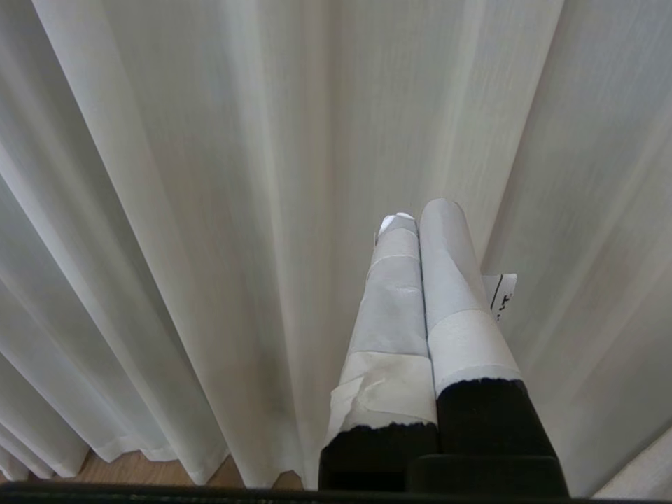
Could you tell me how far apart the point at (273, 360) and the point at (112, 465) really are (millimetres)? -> ~581 mm.
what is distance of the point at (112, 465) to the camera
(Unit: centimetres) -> ~101.8 cm.
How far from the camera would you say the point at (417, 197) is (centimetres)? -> ~45.1 cm.
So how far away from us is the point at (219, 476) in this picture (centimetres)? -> ~97.6 cm.
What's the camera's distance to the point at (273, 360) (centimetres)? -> ~70.1 cm.
